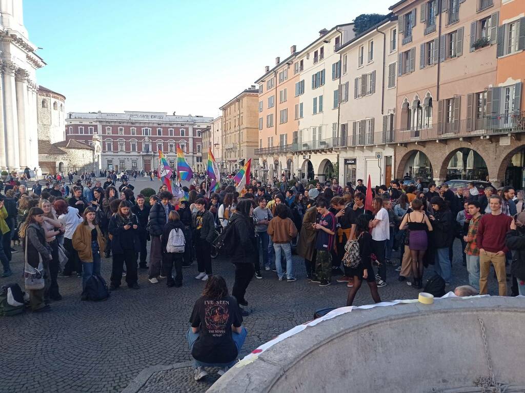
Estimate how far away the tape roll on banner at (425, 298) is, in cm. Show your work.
Edges: (418, 298), (433, 298)
Physical span: about 14.7 cm
Apparent span = 433 - 418 = 15 px
Focal length: about 400 px
Depth = focal length * physical span / apparent span = 400 * 14.7 / 15 = 392.0 cm
